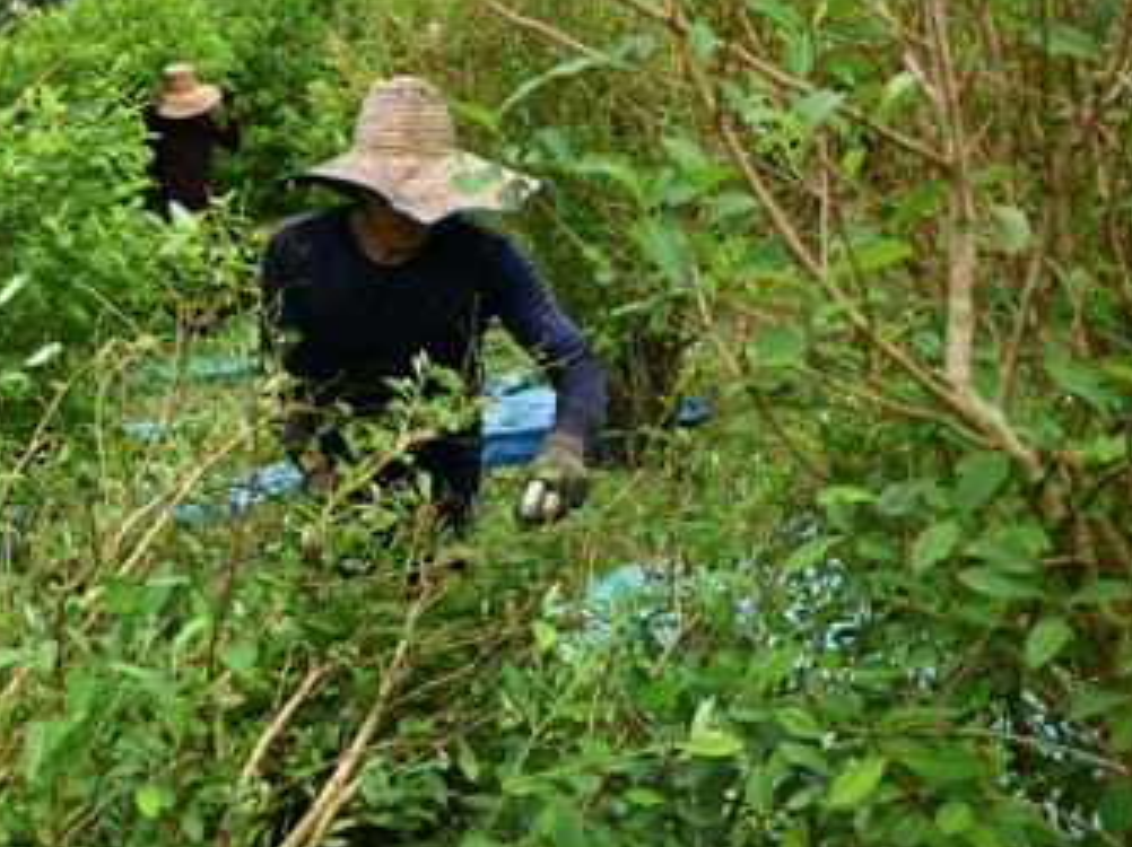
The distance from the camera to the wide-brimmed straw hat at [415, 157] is 2.97 metres.
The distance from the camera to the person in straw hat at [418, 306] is 2.98 metres.
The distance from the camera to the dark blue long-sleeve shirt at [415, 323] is 2.98 metres.
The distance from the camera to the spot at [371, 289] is 2.98 metres.
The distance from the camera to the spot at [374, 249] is 3.01 metres.
